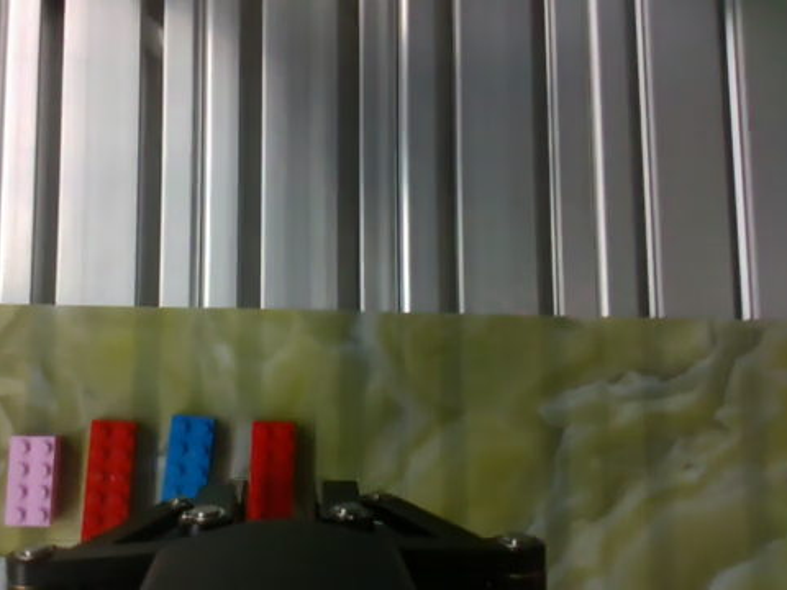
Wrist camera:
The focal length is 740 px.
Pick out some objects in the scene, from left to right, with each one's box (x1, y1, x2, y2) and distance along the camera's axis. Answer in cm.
- pink lego brick: [5, 436, 61, 528]; 27.0 cm
- red lego brick: [82, 420, 136, 541]; 27.1 cm
- blue lego brick: [161, 415, 215, 502]; 27.4 cm
- red lego brick: [246, 421, 295, 521]; 27.6 cm

